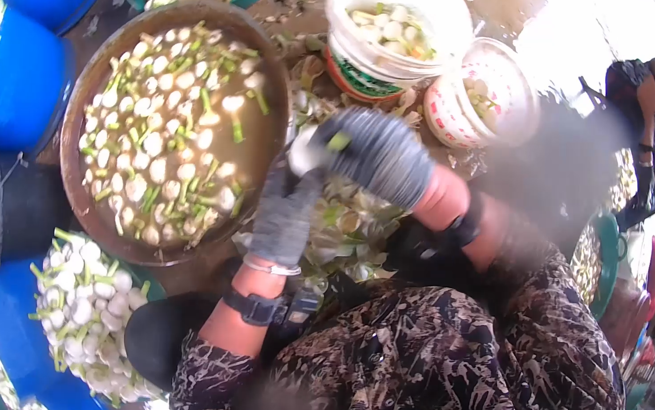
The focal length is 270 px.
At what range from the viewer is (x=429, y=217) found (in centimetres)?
27.4

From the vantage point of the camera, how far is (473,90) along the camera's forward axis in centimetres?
62.8

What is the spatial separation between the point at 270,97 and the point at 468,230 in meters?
0.452

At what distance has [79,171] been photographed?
0.500 m

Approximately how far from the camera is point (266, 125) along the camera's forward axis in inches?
21.34

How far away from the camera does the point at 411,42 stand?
1.890 feet

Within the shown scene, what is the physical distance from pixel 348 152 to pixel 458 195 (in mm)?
125

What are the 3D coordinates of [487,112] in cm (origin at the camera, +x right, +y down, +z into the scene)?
(46.1, -25.5, 65.0)

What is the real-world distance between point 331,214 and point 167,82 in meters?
0.496

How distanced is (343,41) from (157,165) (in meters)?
0.475

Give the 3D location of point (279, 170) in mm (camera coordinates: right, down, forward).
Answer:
(-57, -40, 317)

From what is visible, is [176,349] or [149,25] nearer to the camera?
[176,349]

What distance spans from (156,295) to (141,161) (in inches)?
16.45

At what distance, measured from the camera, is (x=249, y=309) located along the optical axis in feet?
0.897

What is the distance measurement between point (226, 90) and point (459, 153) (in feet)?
2.182

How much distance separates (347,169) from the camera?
10.77 inches

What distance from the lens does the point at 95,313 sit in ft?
1.452

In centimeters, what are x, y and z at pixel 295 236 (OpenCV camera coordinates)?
(-3.2, 3.3, 28.2)

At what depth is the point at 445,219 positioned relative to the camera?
0.267 m
